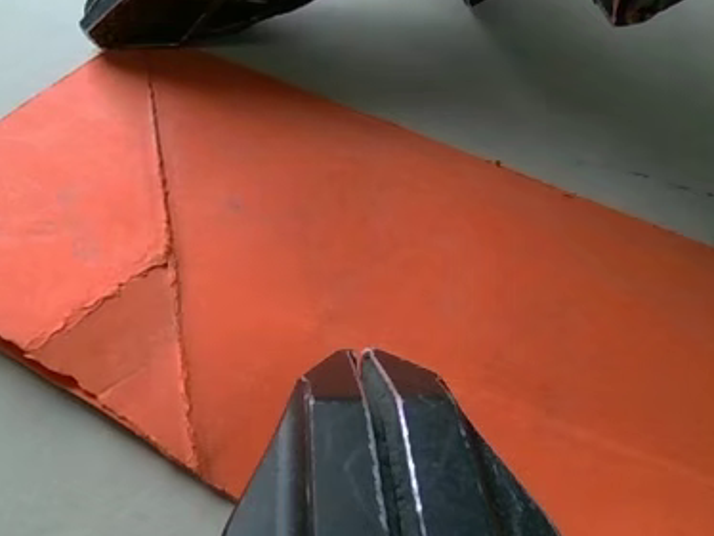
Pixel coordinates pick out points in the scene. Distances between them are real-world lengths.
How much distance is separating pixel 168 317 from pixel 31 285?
0.072 feet

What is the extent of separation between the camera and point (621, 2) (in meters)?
0.12

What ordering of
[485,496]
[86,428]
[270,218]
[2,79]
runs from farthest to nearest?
1. [2,79]
2. [270,218]
3. [86,428]
4. [485,496]

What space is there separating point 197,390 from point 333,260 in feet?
0.10

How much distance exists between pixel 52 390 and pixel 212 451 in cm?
2.5

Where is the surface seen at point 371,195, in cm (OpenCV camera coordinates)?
(0.2, -1.2, 12.5)

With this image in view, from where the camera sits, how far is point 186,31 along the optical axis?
0.14 meters

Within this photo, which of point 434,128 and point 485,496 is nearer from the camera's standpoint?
point 485,496

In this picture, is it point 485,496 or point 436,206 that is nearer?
point 485,496

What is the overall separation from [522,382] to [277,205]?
0.154ft

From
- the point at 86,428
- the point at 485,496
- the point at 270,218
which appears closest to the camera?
the point at 485,496

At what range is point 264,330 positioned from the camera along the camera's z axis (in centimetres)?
10.3

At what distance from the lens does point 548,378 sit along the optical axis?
0.10 m

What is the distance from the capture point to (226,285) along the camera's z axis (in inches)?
4.27

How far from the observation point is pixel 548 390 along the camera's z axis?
4.01 inches

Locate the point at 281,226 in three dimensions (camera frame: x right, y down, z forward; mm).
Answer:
(-12, -7, 118)

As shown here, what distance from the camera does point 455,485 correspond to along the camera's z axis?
0.215 feet

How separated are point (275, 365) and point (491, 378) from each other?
0.095 feet

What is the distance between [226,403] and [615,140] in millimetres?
87

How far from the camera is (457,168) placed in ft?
0.44

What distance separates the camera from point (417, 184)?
12.9 cm

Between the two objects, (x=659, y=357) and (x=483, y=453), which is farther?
(x=659, y=357)

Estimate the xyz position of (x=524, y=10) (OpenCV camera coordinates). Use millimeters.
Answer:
(35, -55, 167)
